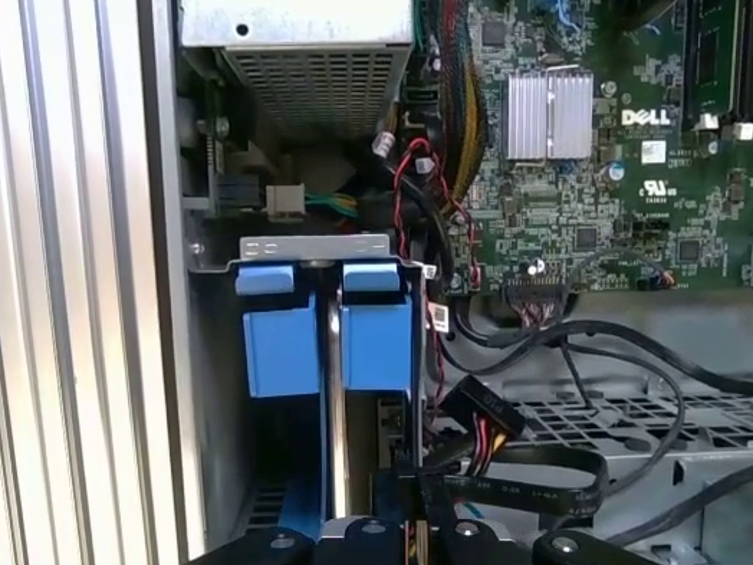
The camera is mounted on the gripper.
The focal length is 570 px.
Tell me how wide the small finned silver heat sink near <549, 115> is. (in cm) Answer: 4.6
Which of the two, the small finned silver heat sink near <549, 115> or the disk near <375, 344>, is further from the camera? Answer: small finned silver heat sink
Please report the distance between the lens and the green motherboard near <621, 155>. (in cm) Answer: 30.3
